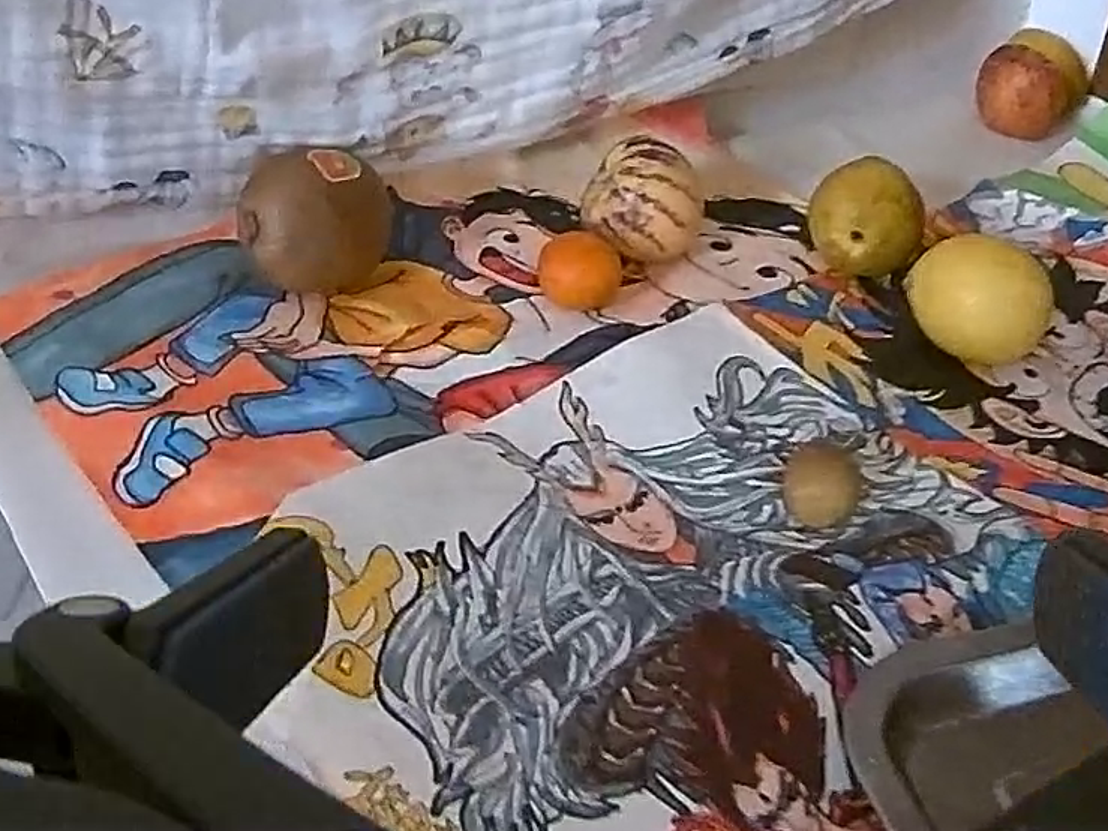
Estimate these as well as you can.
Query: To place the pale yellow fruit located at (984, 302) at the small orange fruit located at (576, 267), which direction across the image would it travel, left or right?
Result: left
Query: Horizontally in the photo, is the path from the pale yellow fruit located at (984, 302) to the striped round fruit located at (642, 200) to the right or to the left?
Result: left
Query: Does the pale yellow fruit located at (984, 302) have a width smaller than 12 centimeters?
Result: yep
